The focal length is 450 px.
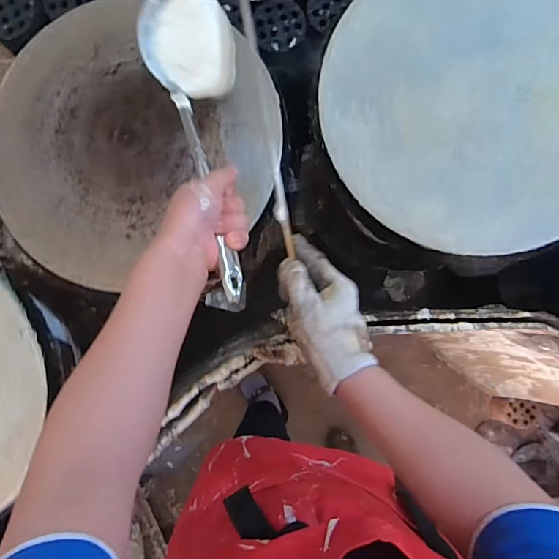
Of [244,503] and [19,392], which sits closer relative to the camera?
[244,503]

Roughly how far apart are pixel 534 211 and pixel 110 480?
54.8cm

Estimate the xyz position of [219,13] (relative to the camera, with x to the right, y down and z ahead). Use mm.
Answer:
(-67, -283, 497)

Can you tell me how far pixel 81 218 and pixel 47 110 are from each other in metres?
0.15

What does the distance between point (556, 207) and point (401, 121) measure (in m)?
0.21

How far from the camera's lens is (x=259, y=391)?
4.267ft

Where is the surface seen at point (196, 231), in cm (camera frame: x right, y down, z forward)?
(-7.0, -3.9, 37.1)

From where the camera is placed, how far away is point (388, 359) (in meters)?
1.44

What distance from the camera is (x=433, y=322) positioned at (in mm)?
641

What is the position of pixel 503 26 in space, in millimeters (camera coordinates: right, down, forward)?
(262, -298, 580)

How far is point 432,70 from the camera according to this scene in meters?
0.58

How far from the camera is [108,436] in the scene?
0.32 metres

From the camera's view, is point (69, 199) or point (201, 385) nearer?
point (69, 199)

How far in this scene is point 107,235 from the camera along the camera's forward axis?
0.56m

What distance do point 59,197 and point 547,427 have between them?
1443 millimetres

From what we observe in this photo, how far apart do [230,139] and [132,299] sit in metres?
0.30

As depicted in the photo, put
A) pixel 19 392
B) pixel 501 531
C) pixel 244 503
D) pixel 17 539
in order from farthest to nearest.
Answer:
pixel 19 392
pixel 244 503
pixel 501 531
pixel 17 539

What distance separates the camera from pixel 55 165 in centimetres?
56.9

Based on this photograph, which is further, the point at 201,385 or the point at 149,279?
the point at 201,385

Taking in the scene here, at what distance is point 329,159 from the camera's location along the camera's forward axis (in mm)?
582

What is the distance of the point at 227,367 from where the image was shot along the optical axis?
632 mm

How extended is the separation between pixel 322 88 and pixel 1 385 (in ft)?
1.81

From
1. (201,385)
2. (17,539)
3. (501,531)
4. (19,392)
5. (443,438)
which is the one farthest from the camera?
(201,385)
